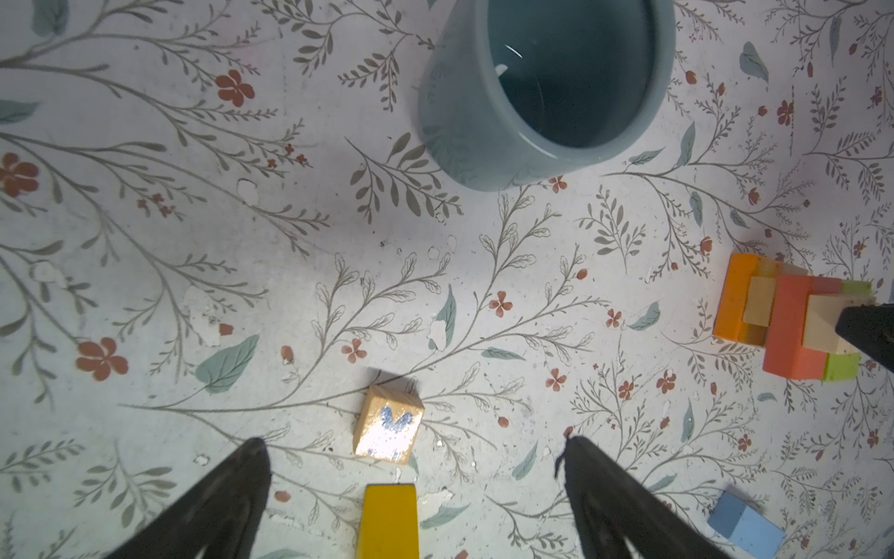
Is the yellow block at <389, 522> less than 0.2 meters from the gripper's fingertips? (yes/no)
yes

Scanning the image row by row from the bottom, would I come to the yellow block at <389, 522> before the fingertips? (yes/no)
Yes.

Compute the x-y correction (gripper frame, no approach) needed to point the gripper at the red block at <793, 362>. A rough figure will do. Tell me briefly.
Move the gripper 0.23 meters right and 0.04 meters down.

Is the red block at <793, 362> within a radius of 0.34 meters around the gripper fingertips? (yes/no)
yes

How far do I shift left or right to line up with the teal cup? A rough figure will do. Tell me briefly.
0.07 meters right.

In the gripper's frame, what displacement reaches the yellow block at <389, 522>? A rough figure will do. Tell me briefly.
You'd move 0.02 meters left, 0.10 meters down and 0.03 meters forward.

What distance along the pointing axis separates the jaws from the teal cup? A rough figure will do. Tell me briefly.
Roughly 0.12 meters.

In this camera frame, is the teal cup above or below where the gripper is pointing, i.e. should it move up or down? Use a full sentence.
It has to go up to point at the teal cup.

